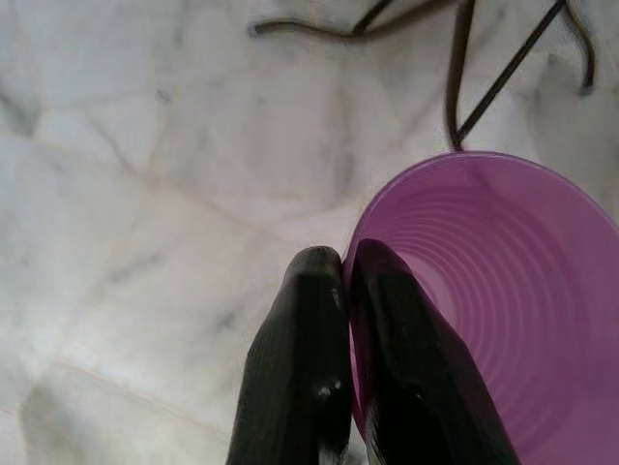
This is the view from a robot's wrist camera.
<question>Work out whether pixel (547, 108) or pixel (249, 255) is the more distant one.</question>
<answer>pixel (547, 108)</answer>
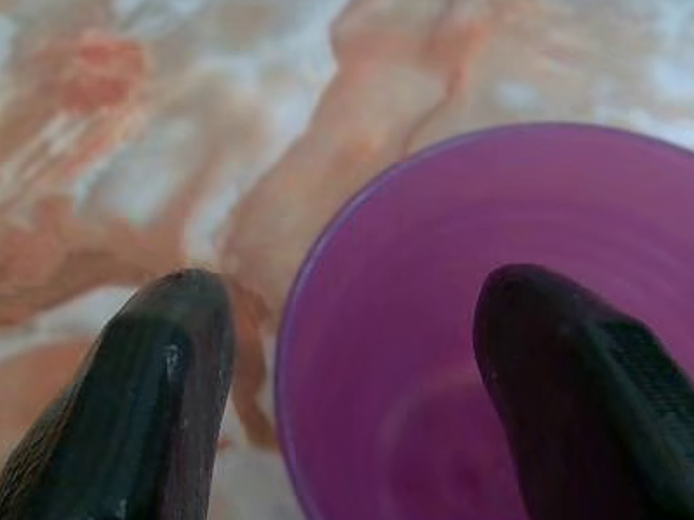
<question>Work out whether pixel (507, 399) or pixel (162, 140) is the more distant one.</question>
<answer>pixel (162, 140)</answer>
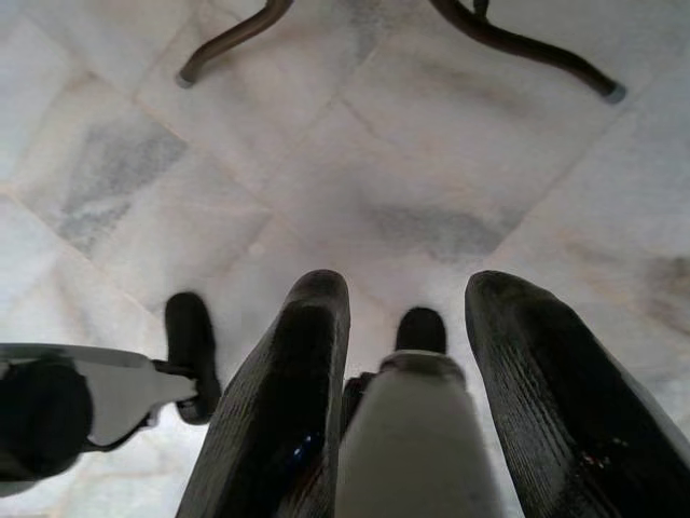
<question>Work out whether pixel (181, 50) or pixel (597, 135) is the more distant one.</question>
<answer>pixel (181, 50)</answer>
